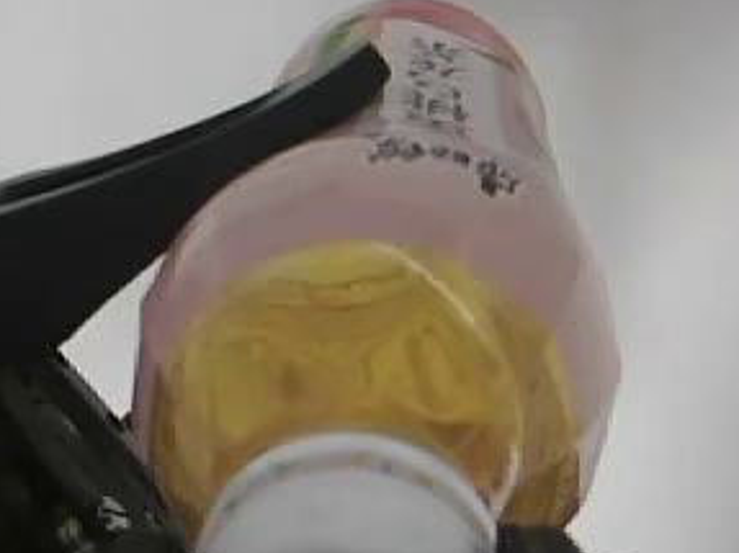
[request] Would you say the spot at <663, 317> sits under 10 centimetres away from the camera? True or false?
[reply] false
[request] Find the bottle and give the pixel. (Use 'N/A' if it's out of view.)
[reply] <390, 343>
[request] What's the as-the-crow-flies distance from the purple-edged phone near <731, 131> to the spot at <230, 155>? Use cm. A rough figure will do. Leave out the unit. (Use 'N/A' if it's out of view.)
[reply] N/A
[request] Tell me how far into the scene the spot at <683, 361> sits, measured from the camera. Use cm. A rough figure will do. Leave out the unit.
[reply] 35
